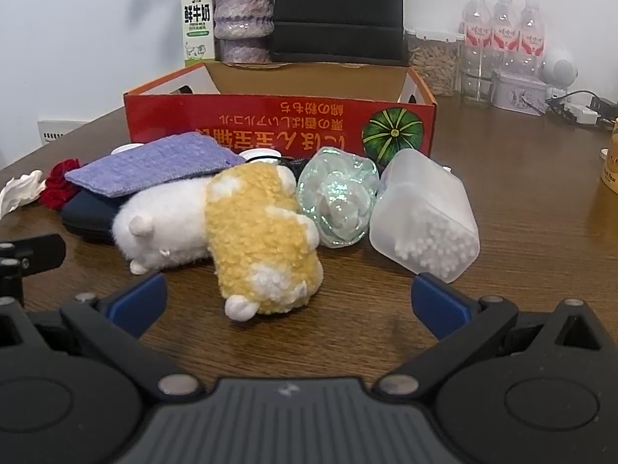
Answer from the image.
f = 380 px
Tell me whether the red cardboard box near (371,111) has to head closer to the camera or farther from the camera to reach the plush hamster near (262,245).
closer
Which horizontal direction in the frame leads the red cardboard box near (371,111) to the plush hamster?
left
To end up at the frosted container near (422,221), does the red cardboard box near (371,111) have to move farther from the camera or closer to it?
closer
Is the plush hamster under 3 cm wide? Yes or no?
no
Across the image, toward the frosted container near (422,221), which way does the plush hamster need to go? Left or right?
right
Which way, up or down in the image, would the red cardboard box near (371,111) have to slide to end up at the frosted container near (422,221)?
down
